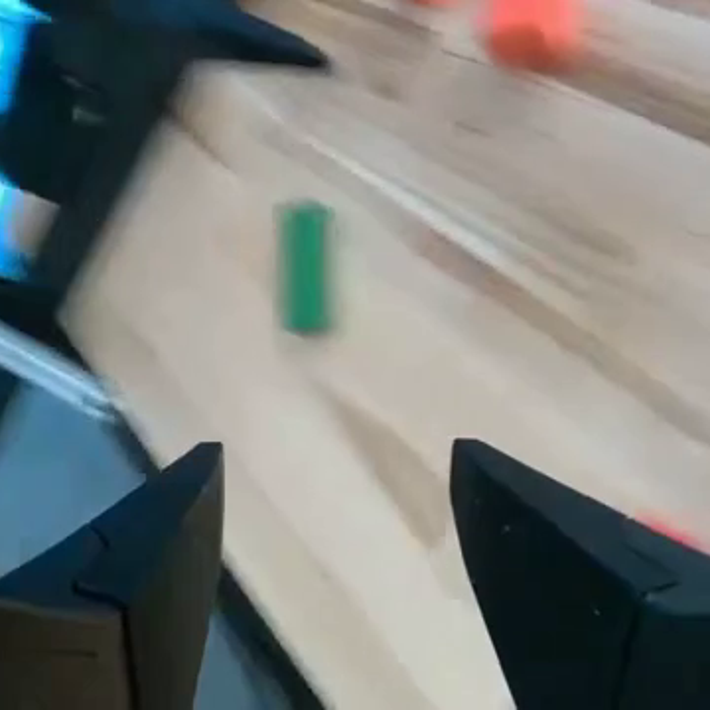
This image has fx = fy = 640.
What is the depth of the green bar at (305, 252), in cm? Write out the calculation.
True size ≈ 8.2 cm
Endpoints: (305, 202), (305, 332)
Size in the image = 332 − 202 = 130 px
Distance = focal length × true size / size in the image = 640 × 8.2 / 130 = 40.4 cm
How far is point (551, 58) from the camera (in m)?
0.309
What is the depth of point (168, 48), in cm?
19.9
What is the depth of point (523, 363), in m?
0.298
